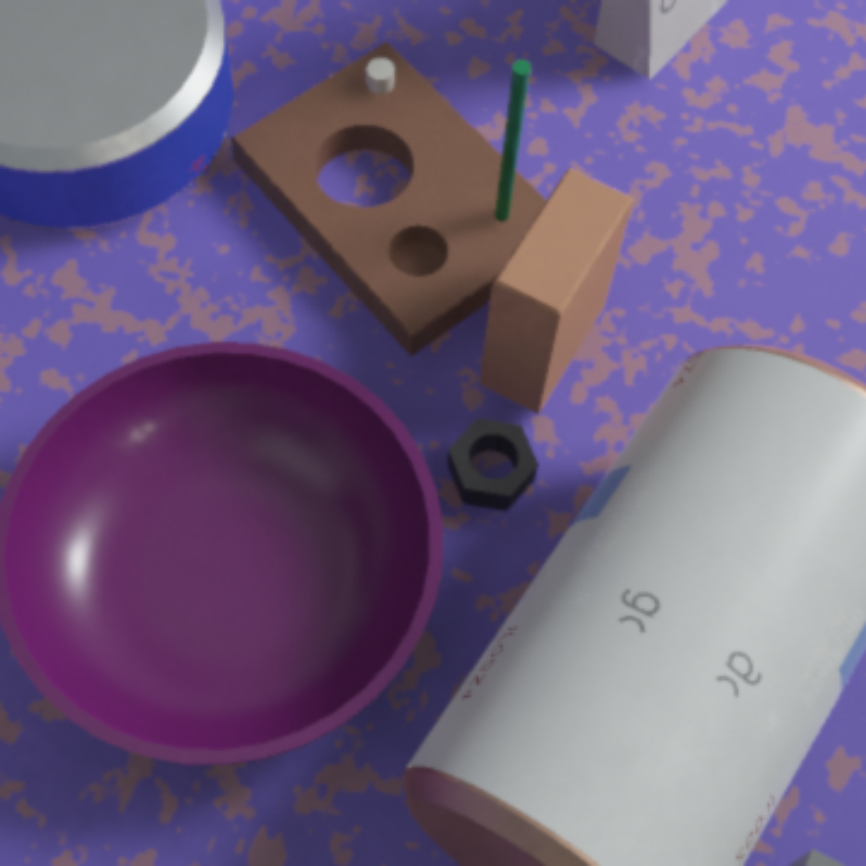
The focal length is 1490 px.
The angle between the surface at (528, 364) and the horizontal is 90°.
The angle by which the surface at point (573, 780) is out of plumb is 84°.
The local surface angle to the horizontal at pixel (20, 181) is 90°.
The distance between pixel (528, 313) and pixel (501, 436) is 0.039 m.
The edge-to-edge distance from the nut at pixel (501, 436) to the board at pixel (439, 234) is 0.028 m.
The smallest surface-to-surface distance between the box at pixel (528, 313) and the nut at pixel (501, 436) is 0.009 m.
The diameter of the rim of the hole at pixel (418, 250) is 0.016 m.
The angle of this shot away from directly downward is 26°.
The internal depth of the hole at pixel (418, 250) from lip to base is 0.008 m.
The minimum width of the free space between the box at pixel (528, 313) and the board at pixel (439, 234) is 0.004 m.
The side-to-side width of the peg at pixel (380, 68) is 0.007 m.
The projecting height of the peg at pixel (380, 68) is 0.006 m.
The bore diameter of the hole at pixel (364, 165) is 0.027 m.
